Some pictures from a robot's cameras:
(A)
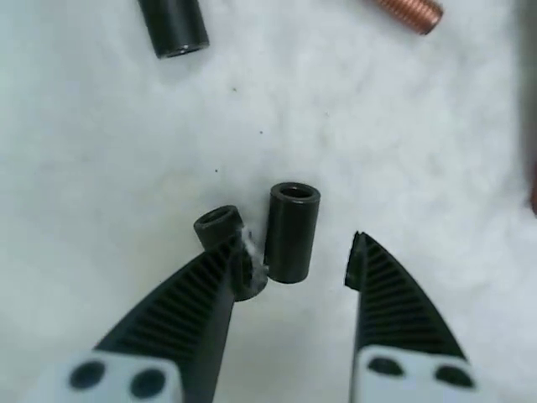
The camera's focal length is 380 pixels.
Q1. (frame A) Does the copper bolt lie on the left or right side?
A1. Right

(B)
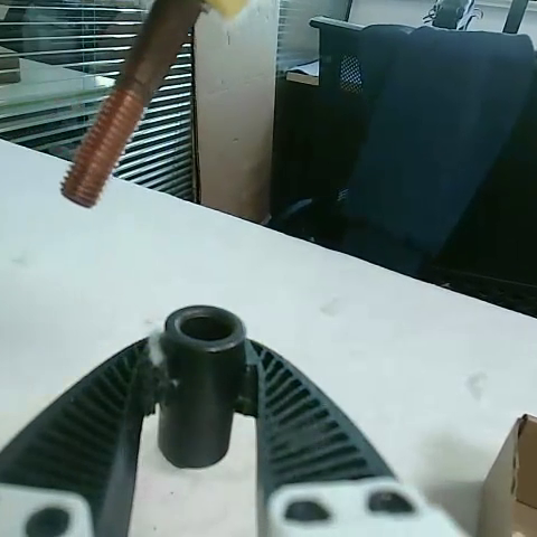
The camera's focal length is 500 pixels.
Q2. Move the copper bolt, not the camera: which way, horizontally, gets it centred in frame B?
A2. Right

